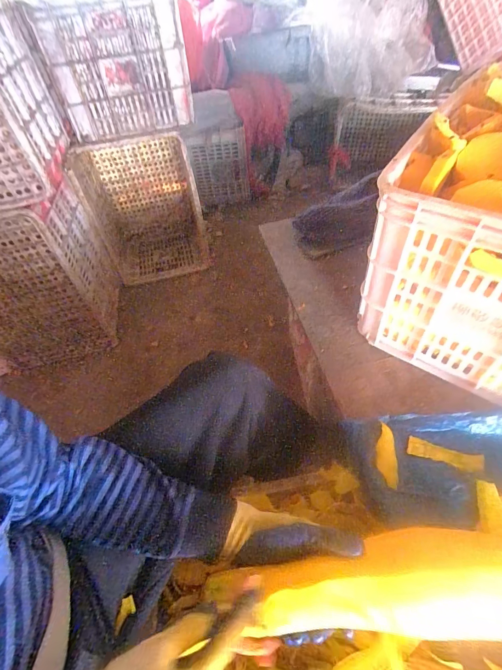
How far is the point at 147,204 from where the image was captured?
1328 mm

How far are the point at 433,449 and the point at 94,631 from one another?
0.48m

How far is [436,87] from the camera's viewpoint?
1.33 metres

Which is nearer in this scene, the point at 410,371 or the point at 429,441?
the point at 429,441

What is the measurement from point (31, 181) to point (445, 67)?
5.215ft

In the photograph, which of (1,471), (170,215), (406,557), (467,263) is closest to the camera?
(1,471)

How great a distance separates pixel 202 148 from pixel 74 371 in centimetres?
100.6

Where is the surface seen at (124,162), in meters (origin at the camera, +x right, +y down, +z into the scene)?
(-0.453, -0.615, 1.201)

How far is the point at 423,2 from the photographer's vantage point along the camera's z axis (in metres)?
1.37

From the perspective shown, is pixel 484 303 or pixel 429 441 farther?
pixel 429 441

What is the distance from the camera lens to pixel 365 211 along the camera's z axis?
77.1 centimetres

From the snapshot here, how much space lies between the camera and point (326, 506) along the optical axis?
1.639ft

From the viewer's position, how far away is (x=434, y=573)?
32.9cm

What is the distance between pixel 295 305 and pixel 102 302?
660mm

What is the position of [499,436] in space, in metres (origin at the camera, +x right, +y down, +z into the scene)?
(0.354, 0.145, 0.479)

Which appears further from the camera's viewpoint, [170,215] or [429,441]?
[170,215]

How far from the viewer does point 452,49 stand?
1373mm

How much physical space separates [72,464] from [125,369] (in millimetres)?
797

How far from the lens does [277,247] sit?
0.79 m

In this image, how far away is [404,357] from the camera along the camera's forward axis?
58.1 cm

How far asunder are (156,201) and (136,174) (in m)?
0.12

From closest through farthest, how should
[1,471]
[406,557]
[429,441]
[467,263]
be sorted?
1. [1,471]
2. [406,557]
3. [467,263]
4. [429,441]

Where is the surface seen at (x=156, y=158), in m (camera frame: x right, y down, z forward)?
(-0.334, -0.625, 1.195)
